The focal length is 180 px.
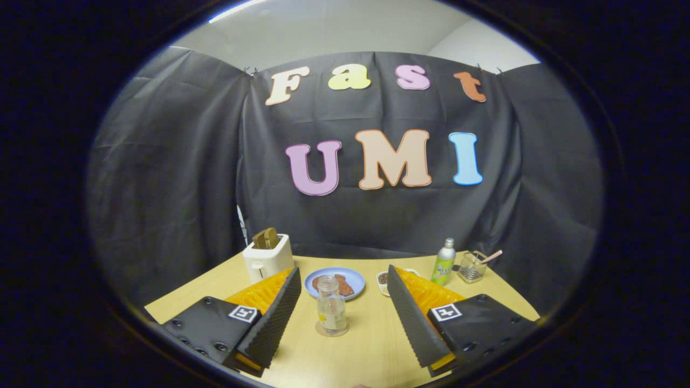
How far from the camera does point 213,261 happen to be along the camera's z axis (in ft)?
2.45

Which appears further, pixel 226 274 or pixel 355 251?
pixel 355 251

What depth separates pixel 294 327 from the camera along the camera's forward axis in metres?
0.32

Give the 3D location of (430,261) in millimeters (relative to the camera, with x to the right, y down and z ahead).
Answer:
(353, 299, 659)

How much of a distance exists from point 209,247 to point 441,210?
4.173 ft

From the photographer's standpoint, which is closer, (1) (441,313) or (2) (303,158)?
(1) (441,313)

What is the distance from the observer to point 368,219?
863 millimetres

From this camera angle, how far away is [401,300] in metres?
0.10

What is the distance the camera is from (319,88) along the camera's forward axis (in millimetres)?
782

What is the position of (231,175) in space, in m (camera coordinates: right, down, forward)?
(-0.721, -0.183, 0.898)

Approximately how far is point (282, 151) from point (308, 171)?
8.24 inches

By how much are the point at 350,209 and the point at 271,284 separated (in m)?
0.77

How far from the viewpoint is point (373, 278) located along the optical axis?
582 mm

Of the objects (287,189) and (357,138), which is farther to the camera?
(287,189)

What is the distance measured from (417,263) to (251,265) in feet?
2.08

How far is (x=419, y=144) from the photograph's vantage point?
0.73 metres

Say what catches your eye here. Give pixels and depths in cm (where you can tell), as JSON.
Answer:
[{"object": "wooden table", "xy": [373, 351]}, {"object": "round see-through coaster", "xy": [332, 329]}, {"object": "small white dish", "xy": [383, 280]}, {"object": "clear glass cup", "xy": [471, 267]}, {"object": "white toaster", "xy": [267, 258], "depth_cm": 46.0}, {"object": "small clear bottle", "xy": [330, 308]}]

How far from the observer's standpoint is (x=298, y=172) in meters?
0.88
